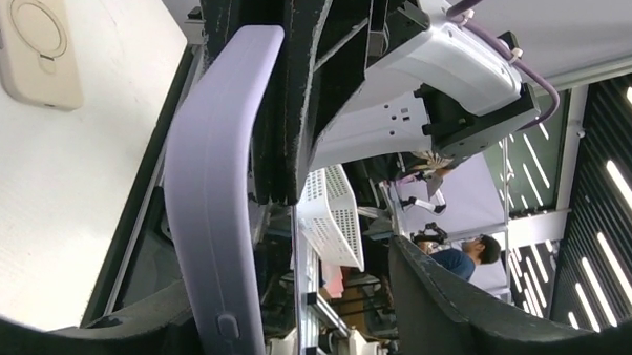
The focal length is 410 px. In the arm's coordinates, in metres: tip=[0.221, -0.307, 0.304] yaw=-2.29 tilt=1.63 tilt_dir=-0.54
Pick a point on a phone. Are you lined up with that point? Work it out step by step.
Phone: pixel (28, 19)
Going straight down, the gripper lands: left of the picture
Gap right in the picture ~ -0.081 m (measured in the arm's xy plane; from this camera angle, the point appears right of the landing spot)
Gap up in the picture ~ 0.289 m
Picture right, in the arm's axes = (cos(yaw), sin(yaw)) = (cos(-2.29), sin(-2.29)) = (-0.659, -0.752)
Picture up, in the arm's axes = (-sin(yaw), cos(yaw)) = (0.752, -0.659)
Move = gap right * picture right + gap up * picture up = -0.081 * (-0.659, -0.752) + 0.289 * (0.752, -0.659) = (0.271, -0.130) m
Target = tip + move = (0.221, -0.307) + (0.271, -0.130) = (0.492, -0.437) m
Distance to move = sqrt(0.271**2 + (-0.130)**2) = 0.301 m
Lined up (within 0.02 m)? 0.301 >= 0.02, so no
